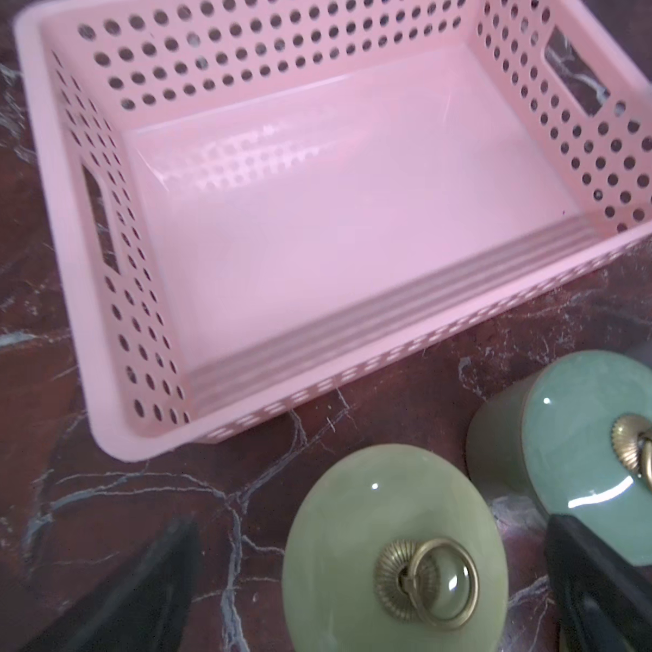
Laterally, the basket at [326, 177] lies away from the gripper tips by 0.034 m to the left.
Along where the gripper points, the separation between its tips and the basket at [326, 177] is 0.239 m.
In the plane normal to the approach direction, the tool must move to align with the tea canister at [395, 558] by 0.007 m to the right and 0.018 m down.
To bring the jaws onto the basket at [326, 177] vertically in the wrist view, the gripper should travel 0.055 m up.
